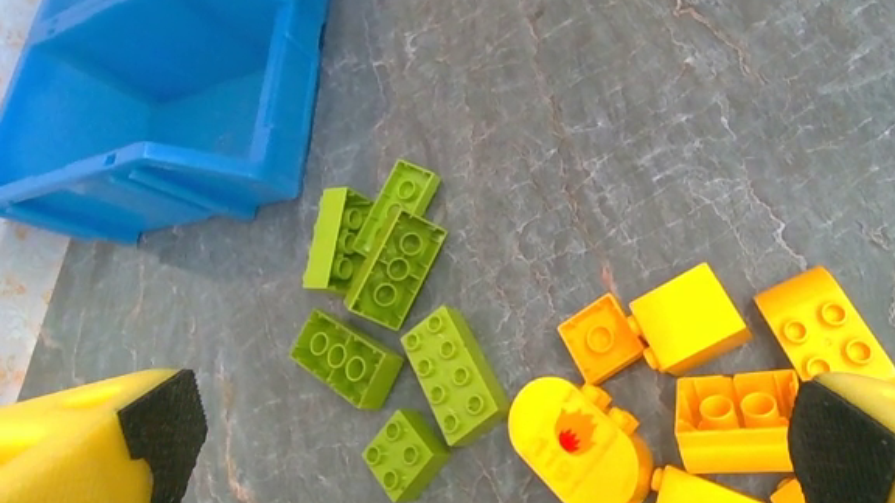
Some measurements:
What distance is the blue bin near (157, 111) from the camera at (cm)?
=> Looks like 56.6 centimeters.
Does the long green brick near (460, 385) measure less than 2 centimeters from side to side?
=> no
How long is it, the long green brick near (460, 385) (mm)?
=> Roughly 64 millimeters at its longest.
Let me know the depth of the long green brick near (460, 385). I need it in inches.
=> Looks like 11.9 inches.
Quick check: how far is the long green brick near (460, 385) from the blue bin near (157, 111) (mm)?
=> approx 427 millimeters
